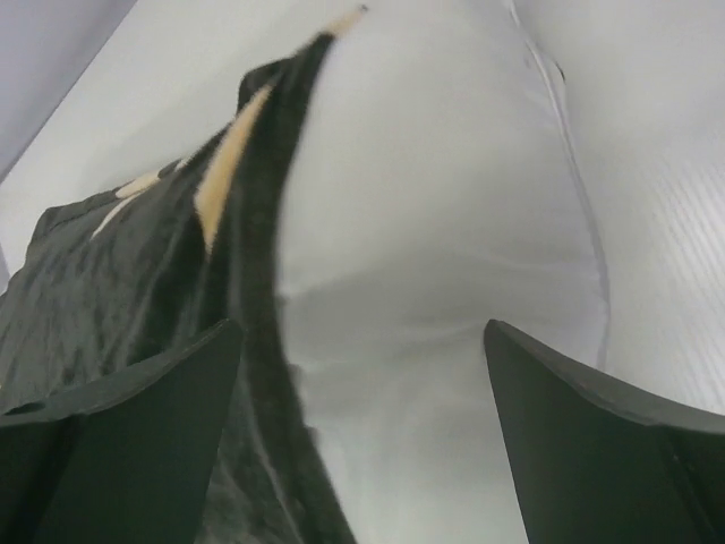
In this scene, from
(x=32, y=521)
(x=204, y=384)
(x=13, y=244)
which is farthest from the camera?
(x=13, y=244)

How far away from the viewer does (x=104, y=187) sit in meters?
0.636

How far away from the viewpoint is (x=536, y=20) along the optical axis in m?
0.318

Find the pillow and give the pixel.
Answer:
(442,215)

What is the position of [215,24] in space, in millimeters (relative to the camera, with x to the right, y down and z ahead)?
(-176, -297, 515)

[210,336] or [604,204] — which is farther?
[604,204]

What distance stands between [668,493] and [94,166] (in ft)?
2.499

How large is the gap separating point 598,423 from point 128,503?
86 millimetres

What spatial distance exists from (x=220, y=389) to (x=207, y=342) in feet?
0.058

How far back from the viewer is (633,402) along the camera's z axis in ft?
0.259

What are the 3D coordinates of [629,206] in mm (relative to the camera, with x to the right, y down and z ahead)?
(174, -46, 289)

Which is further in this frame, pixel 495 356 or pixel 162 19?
pixel 162 19

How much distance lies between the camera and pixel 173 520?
99 mm

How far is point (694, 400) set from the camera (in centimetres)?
27.3

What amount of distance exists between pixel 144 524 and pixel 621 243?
12.01 inches

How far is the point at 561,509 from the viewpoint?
92 millimetres

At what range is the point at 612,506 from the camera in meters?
0.073

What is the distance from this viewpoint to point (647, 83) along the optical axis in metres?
0.284
